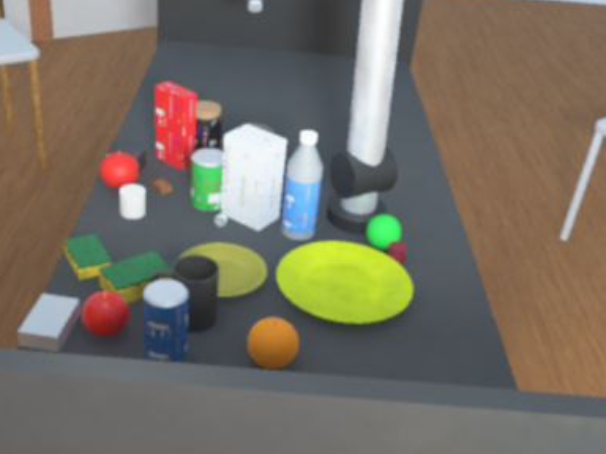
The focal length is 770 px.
Q: Now find how far the sponge at (131,275) is from the box at (175,125).
A) 103 cm B) 47 cm C) 489 cm D) 224 cm
A: B) 47 cm
Q: How far off is the point at (409,279) from the can at (207,178)?
A) 44 cm B) 80 cm C) 25 cm
A: A) 44 cm
Q: Measure how far the point at (289,191) and the point at (179,150) are from each other.
A) 34 cm B) 75 cm
A: A) 34 cm
Q: What distance is the sponge at (131,275) from the camera at?
A) 129 cm B) 87 cm
A: A) 129 cm
Q: Report the point-to-point distance between the point at (325,311) and the point at (46,316).
A) 123 cm B) 203 cm C) 46 cm D) 75 cm
A: C) 46 cm
Q: What is the true 3D distance from the point at (202,290) to the point at (583,281)?
A) 261 cm B) 87 cm C) 181 cm D) 126 cm
A: C) 181 cm
